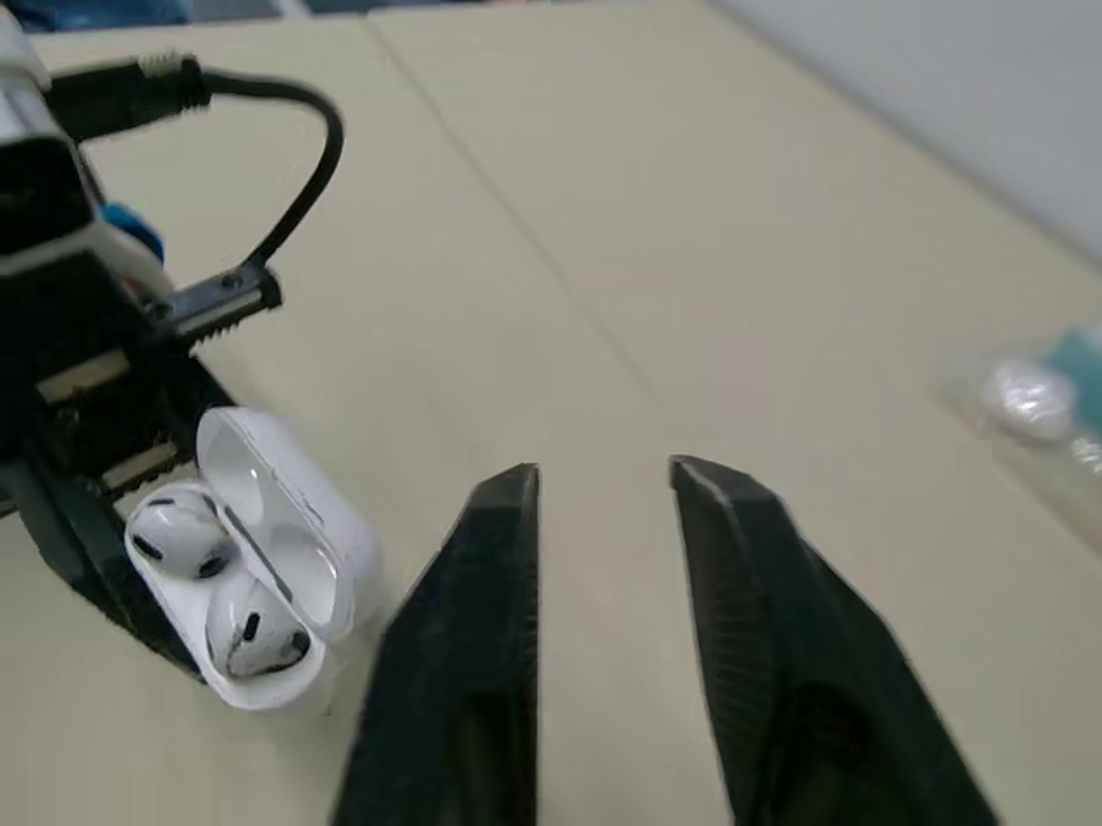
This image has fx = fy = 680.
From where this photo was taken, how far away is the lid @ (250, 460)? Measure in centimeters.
12.9
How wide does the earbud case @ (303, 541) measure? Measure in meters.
0.040
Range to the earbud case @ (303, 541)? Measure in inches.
4.7
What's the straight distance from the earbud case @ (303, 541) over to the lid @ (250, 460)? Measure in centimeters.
2.1
